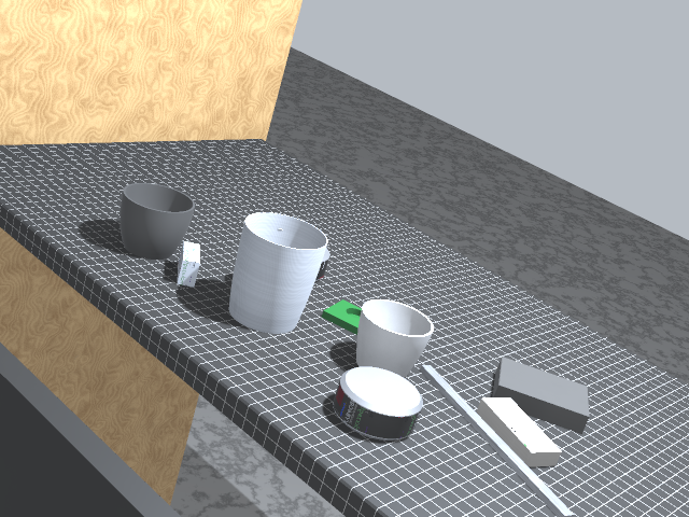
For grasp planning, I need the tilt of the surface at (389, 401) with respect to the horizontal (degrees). 0
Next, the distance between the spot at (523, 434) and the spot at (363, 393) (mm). 176
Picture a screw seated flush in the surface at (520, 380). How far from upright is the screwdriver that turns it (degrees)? 0
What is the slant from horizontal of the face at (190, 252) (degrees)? 1
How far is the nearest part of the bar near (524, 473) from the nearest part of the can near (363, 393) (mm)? 67
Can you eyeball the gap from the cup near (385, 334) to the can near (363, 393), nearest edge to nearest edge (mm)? 32
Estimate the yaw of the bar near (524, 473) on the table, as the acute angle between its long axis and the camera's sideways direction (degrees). 62
